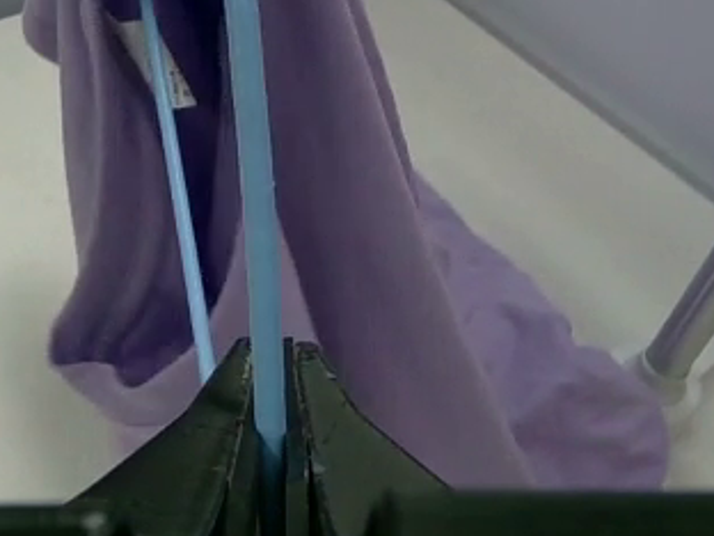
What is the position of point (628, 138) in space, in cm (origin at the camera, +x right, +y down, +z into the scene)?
(21.2, -10.2, 72.9)

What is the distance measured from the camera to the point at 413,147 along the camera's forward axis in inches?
26.99

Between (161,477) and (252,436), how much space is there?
0.023 metres

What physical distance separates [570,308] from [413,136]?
0.184 meters

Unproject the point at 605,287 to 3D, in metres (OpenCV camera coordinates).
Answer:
(0.163, 0.012, 0.616)

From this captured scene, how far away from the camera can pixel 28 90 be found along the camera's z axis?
0.678 meters

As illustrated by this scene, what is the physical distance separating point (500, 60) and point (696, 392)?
35.1cm

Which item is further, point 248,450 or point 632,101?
point 632,101

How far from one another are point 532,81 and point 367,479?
27.91 inches

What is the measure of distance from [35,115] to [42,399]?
254 mm

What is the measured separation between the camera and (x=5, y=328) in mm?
533

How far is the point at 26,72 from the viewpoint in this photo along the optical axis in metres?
0.692

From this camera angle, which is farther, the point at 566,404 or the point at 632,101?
the point at 632,101

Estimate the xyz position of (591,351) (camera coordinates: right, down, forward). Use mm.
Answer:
(127, 45, 507)

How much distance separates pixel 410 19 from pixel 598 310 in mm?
334

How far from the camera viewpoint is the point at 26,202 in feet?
1.978

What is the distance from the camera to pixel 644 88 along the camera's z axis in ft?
2.377

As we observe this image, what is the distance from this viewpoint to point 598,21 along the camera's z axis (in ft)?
2.401

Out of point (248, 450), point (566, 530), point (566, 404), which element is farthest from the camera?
point (566, 404)

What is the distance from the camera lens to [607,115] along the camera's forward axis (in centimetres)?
74.4

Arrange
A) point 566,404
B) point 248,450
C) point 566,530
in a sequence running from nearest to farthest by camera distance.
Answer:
1. point 566,530
2. point 248,450
3. point 566,404

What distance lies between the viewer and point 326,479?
0.087 meters

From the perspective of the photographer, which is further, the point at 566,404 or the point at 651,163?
the point at 651,163
